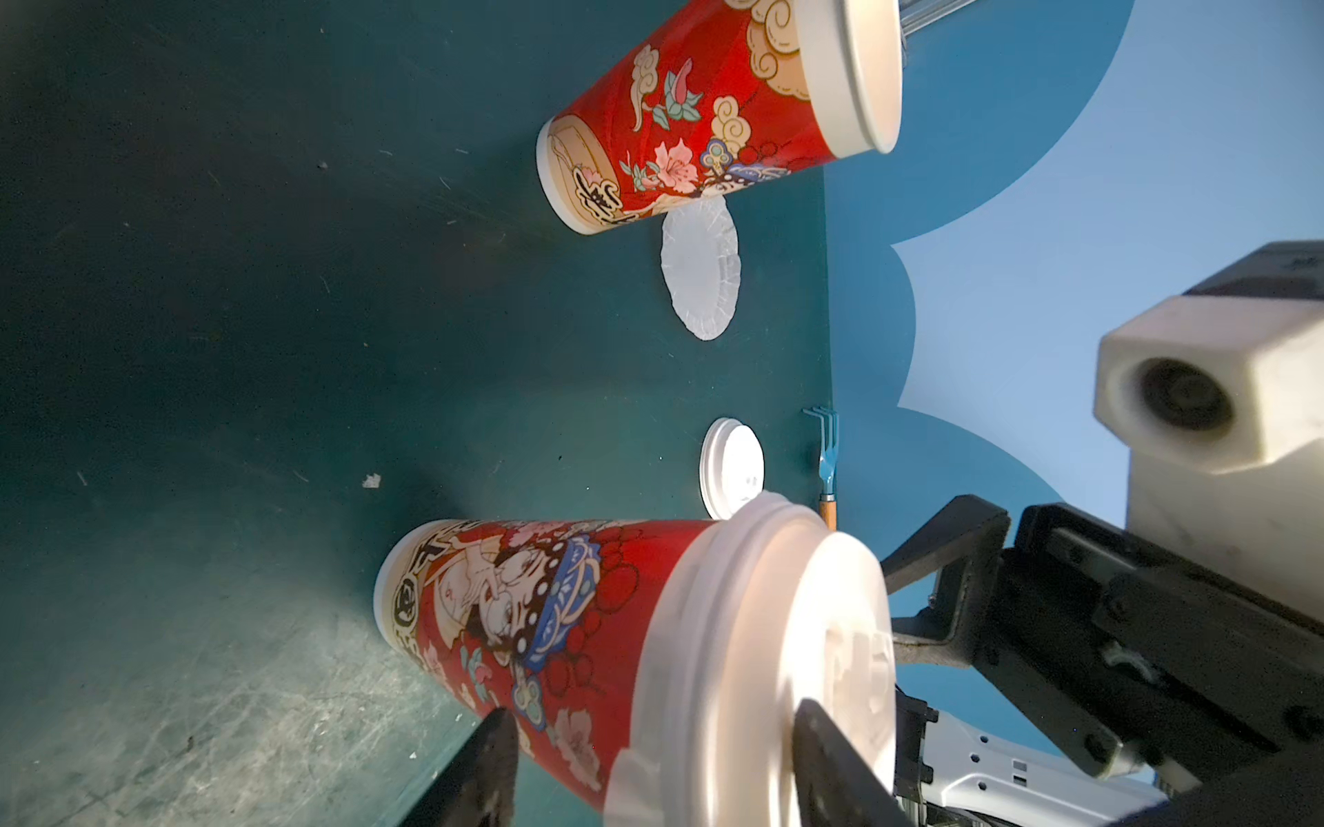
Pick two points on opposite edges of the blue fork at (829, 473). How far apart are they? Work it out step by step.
Physical size ≈ 13.5 cm
Endpoints: (819, 406), (836, 513)
Size in pixels = sqrt((836 - 819)^2 + (513 - 406)^2) = 108 px
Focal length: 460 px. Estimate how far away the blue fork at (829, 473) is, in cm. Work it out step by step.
Distance from the camera = focal length * physical size / size in pixels = 460 * 13.5 / 108 = 57.5 cm
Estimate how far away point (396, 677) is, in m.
0.20
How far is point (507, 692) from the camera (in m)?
0.13
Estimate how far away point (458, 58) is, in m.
0.22
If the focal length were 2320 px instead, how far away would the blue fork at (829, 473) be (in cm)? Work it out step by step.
Distance from the camera = focal length * physical size / size in pixels = 2320 * 13.5 / 108 = 290.0 cm
